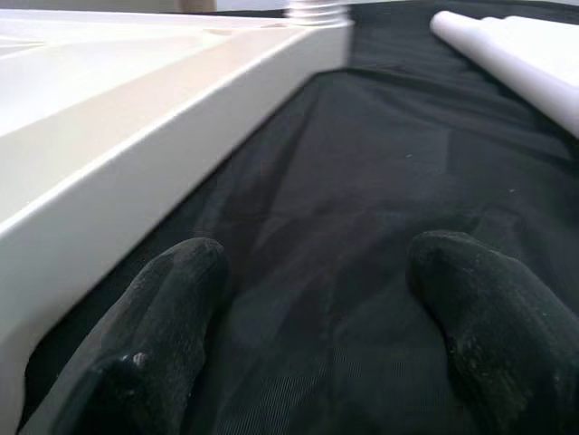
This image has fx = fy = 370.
The distance between the lens and the point at (x=266, y=122) is 0.197 metres.
The point at (x=529, y=312) has a depth from the camera of 0.062 metres.
The distance between the lens and the point at (x=338, y=287) is 0.104 metres.
Comparing the point at (x=347, y=204) and the point at (x=507, y=101), the more distant object is the point at (x=507, y=101).
